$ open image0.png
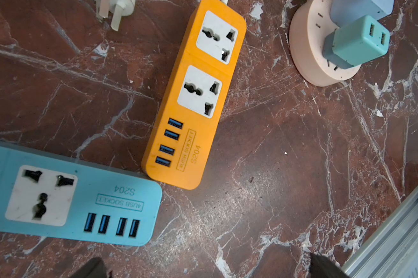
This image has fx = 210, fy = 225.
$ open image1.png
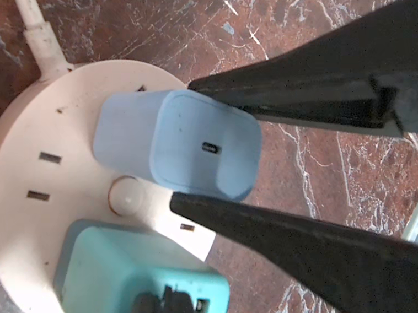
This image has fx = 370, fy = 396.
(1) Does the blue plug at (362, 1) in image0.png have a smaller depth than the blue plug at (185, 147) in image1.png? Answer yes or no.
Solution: No
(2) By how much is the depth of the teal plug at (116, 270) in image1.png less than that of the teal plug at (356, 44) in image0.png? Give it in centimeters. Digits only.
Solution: 11
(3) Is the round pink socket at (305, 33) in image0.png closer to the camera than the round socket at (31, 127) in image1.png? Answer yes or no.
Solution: No
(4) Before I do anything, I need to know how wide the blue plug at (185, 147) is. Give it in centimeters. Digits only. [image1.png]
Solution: 3
